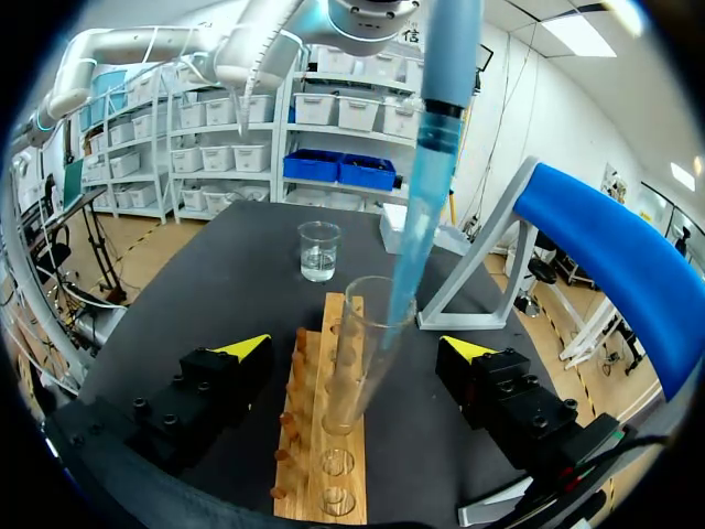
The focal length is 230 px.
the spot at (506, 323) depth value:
34.7 centimeters.
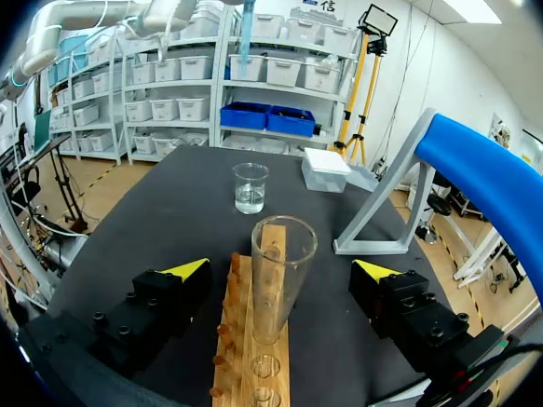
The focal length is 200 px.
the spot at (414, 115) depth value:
188.8 centimeters.
